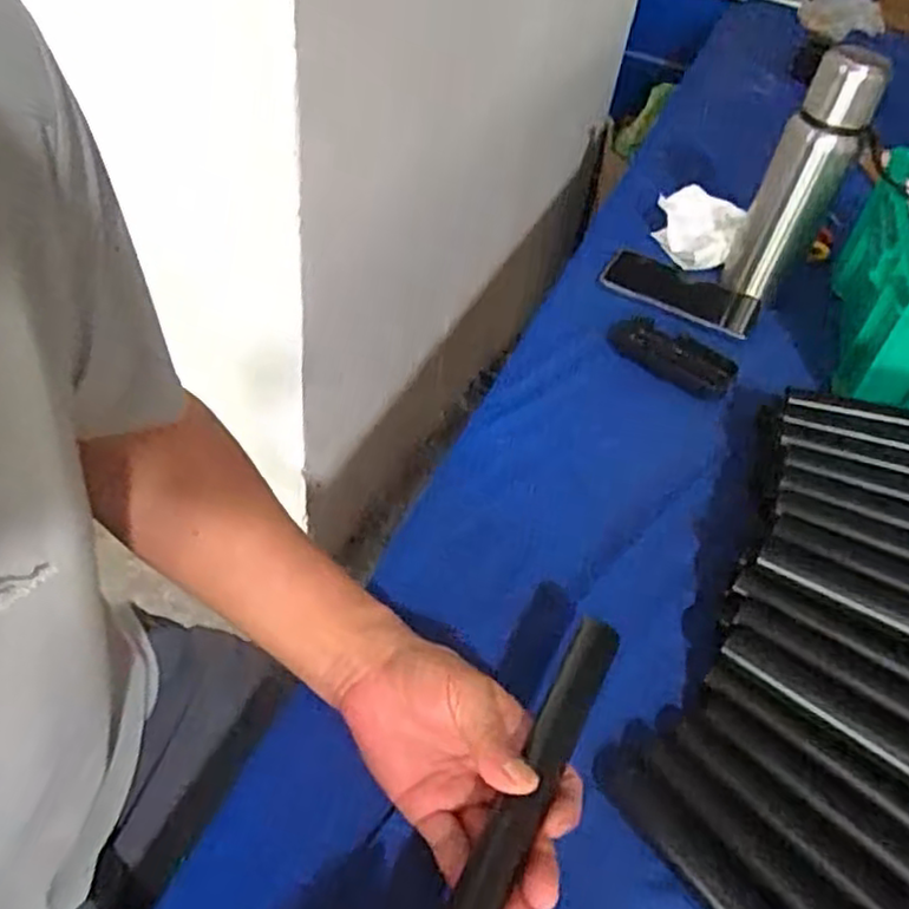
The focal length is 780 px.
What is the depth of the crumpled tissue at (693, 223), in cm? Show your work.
Edge pixels: (657, 201), (736, 241)
Physical size parallel to the image plane ~ 9.9 cm
Size in pixels = sqrt((736 - 657)**2 + (241 - 201)**2) = 89 px
Depth = focal length * physical size / size in pixels = 780 * 9.9 / 89 = 86.8 cm
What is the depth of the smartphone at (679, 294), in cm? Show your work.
Edge pixels: (605, 267), (755, 320)
Physical size parallel to the image plane ~ 16.7 cm
Size in pixels = sqrt((755 - 605)**2 + (320 - 267)**2) = 159 px
Depth = focal length * physical size / size in pixels = 780 * 16.7 / 159 = 81.9 cm
